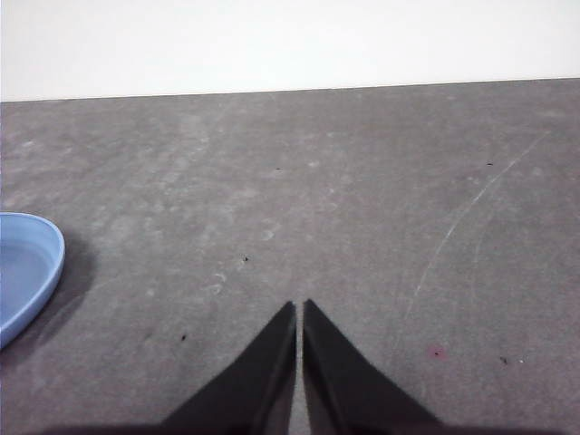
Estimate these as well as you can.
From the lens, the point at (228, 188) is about 434 millimetres away.
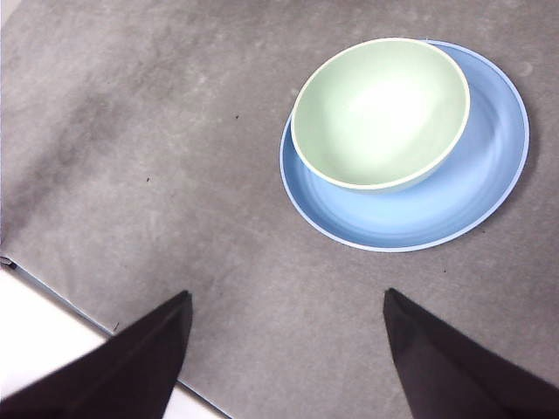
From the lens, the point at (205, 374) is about 339 millimetres away.
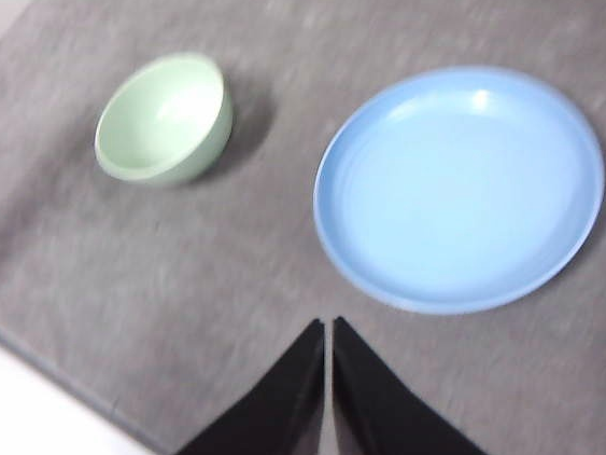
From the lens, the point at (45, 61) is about 677 millimetres away.
